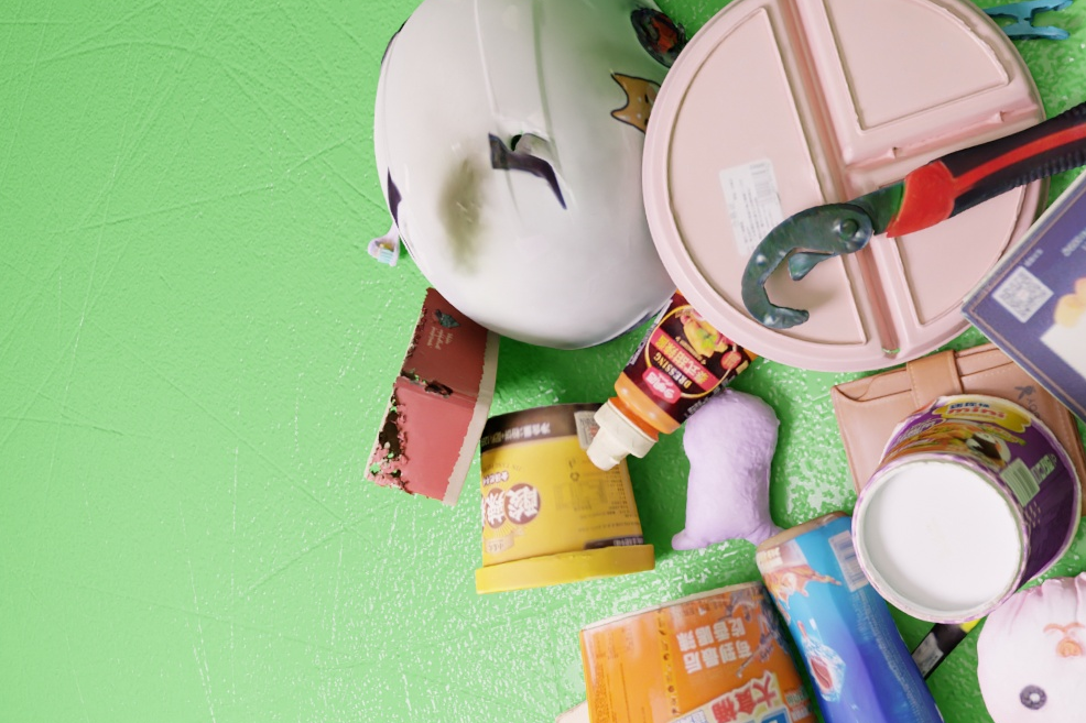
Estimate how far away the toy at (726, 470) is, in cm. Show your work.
Edge pixels: (727, 389), (727, 540)
Physical span ≈ 9.8 cm
Span in pixels = 540 - 389 = 151 px
Focal length ≈ 1010 px
Distance from the camera = focal length · physical span / span in pixels = 1010 · 9.8 / 151 = 65.5 cm
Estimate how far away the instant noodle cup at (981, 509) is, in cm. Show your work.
Edge pixels: (962, 393), (962, 623)
Physical span ≈ 11.9 cm
Span in pixels = 623 - 393 = 230 px
Distance from the camera = focal length · physical span / span in pixels = 1010 · 11.9 / 230 = 52.3 cm
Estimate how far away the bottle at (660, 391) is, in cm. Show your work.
Edge pixels: (715, 327), (597, 467)
Physical span ≈ 11.4 cm
Span in pixels = √((715 - 597)² + (467 - 327)²) = 183 px
Distance from the camera = focal length · physical span / span in pixels = 1010 · 11.4 / 183 = 62.9 cm
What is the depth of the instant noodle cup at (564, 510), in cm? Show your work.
Edge pixels: (564, 403), (564, 583)
Physical span ≈ 12.1 cm
Span in pixels = 583 - 403 = 180 px
Distance from the camera = focal length · physical span / span in pixels = 1010 · 12.1 / 180 = 67.9 cm
